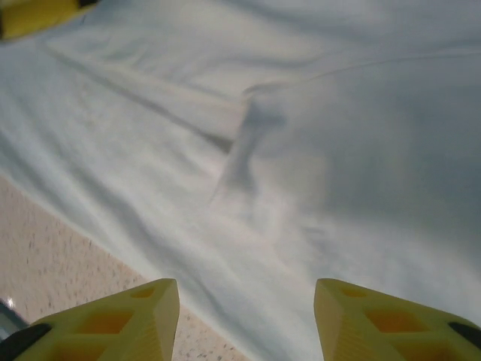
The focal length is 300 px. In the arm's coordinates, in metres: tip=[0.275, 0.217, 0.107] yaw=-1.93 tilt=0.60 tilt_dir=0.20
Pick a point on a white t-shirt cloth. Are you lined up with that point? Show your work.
White t-shirt cloth: at (301, 165)
Spot straight below the gripper: (298, 244)
Error right in the picture ~ 0.003 m
Error up in the picture ~ 0.048 m
Picture right, in the arm's axes = (cos(yaw), sin(yaw)) = (cos(-1.93), sin(-1.93)) = (-0.352, -0.936)
Picture up, in the arm's axes = (-sin(yaw), cos(yaw)) = (0.936, -0.352)
Move = error right * picture right + error up * picture up = 0.003 * (-0.352, -0.936) + 0.048 * (0.936, -0.352) = (0.044, -0.020) m
Goal = tip + move = (0.275, 0.217) + (0.044, -0.020) = (0.319, 0.197) m
Length of the move = sqrt(0.044**2 + (-0.020)**2) = 0.048 m
Lined up (within 0.02 m)? 0.048 >= 0.02, so no
